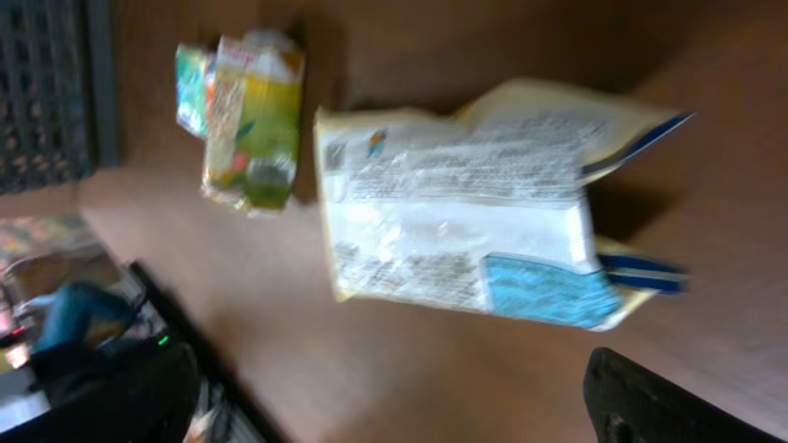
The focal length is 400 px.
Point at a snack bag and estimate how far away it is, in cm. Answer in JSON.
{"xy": [255, 103], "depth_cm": 28.8}
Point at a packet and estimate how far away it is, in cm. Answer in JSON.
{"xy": [458, 217], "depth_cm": 18.5}
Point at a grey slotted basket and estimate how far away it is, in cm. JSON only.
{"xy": [47, 124], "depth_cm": 53.4}
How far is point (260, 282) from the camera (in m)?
0.413
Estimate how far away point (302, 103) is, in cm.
31.8
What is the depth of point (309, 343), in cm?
37.4
